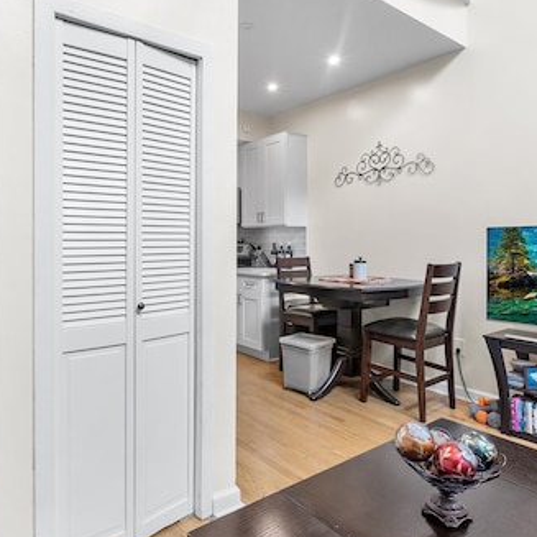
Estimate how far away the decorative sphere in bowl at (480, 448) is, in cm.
112.2
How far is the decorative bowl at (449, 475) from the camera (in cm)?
108.4
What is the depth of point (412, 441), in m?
1.092
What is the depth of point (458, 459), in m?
1.037
